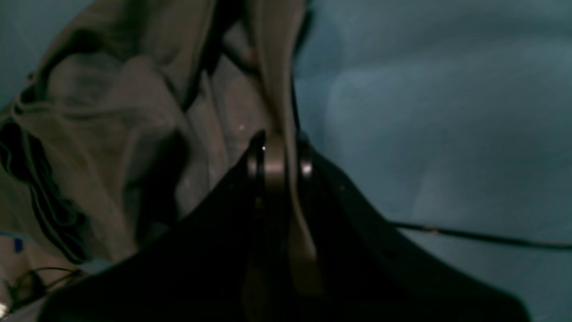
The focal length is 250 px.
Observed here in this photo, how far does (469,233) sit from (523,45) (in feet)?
0.233

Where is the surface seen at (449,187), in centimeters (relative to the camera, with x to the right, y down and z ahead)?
(6.6, 1.1, 9.9)

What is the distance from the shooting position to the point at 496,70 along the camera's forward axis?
3.37 inches

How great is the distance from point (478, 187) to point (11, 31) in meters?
0.407

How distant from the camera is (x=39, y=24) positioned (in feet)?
0.695

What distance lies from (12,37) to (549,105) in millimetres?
414

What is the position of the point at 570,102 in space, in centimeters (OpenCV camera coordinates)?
(9.5, -2.0, 8.0)

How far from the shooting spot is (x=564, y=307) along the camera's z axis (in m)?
0.091

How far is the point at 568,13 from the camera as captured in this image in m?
0.074

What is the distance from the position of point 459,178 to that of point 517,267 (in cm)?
4.1

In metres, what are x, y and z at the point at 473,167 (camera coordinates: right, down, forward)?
(0.073, 0.003, 0.095)

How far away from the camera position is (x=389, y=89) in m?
0.101

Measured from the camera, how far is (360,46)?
0.102 meters

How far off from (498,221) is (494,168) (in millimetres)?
21

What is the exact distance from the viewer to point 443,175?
0.100 metres

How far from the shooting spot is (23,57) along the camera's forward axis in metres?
0.238

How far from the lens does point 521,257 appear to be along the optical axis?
9.4 centimetres
